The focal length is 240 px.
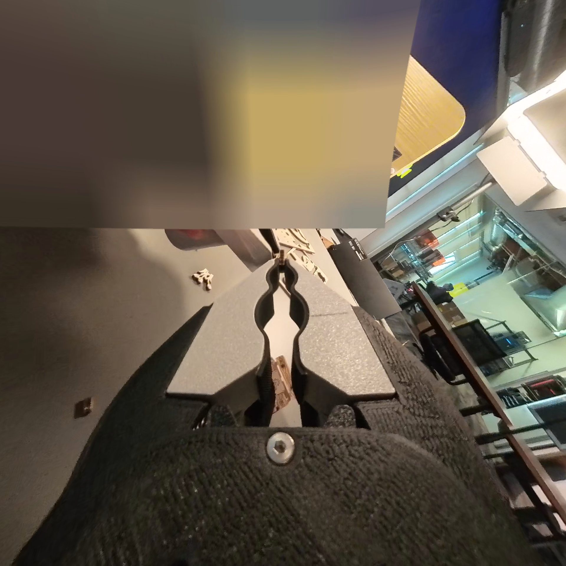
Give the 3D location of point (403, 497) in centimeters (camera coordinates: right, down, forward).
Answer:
(2.2, 3.9, 4.3)

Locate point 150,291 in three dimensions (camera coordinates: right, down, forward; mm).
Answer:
(-96, 7, 172)

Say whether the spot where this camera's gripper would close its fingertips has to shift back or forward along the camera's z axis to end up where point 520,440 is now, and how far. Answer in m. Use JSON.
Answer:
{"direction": "forward", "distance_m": 1.457}

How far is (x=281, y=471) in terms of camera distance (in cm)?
4.7

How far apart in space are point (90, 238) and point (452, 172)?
19.617 feet

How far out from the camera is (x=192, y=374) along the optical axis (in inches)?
2.75

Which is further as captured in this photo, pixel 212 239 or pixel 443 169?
pixel 443 169

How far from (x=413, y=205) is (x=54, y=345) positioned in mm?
5872

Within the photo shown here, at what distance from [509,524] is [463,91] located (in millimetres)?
2331

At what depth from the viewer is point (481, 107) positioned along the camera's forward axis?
5.639 feet

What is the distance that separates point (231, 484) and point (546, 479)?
8.586ft

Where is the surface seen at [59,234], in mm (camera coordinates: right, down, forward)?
(-138, -30, 146)

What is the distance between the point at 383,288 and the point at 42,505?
26.12 inches

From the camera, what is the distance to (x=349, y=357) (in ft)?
0.24

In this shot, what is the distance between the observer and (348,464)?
1.87 inches

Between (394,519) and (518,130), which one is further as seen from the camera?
(518,130)

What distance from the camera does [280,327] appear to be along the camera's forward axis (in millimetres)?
267

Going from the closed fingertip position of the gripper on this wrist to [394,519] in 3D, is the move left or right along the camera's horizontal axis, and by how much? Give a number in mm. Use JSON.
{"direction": "right", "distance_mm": 20}

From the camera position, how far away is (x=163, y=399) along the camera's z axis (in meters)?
0.06

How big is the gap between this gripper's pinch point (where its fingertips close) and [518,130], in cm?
76.7

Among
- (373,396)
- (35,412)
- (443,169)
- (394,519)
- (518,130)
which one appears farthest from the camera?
(443,169)

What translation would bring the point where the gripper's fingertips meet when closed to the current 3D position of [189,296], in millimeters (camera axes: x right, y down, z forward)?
(-77, 25, 42)

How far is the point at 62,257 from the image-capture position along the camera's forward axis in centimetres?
14.1

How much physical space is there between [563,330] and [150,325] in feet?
22.96

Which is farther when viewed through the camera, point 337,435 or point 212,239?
point 212,239

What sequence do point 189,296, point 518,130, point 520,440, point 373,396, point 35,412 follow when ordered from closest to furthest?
1. point 373,396
2. point 35,412
3. point 189,296
4. point 518,130
5. point 520,440

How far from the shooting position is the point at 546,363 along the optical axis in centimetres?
444.4
